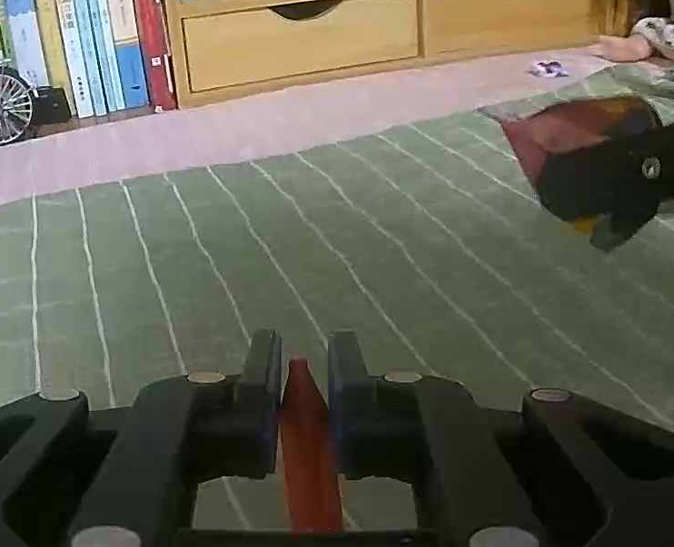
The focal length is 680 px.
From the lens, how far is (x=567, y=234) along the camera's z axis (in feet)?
1.135

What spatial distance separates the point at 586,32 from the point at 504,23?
0.389 ft

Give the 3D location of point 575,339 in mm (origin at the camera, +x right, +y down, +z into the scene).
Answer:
(101, 30, 275)

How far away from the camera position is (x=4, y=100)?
53.0cm

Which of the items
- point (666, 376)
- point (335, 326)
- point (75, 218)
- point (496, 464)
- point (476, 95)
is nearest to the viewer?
point (496, 464)

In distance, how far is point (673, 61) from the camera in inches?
23.77

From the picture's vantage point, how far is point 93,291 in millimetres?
320

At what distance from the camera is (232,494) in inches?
8.49

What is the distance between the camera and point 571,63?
2.047ft

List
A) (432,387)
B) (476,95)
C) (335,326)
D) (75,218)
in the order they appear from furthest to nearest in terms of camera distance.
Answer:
(476,95) → (75,218) → (335,326) → (432,387)

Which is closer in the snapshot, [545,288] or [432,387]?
[432,387]

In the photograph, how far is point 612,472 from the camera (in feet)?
0.243

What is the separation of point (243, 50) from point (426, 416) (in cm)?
55.3

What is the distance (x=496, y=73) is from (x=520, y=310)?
38.8 centimetres

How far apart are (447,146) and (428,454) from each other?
394 mm

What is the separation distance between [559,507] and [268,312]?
23.4cm

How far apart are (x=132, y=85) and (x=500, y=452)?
586 millimetres

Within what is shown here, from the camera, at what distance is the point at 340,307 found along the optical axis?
1.003 feet

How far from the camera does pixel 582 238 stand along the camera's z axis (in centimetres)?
34.1

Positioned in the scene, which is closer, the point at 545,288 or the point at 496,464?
the point at 496,464

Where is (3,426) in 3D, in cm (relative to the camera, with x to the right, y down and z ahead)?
(-4.3, 2.1, 7.9)

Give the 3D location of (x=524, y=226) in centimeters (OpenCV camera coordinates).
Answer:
(10.1, -2.4, 35.6)
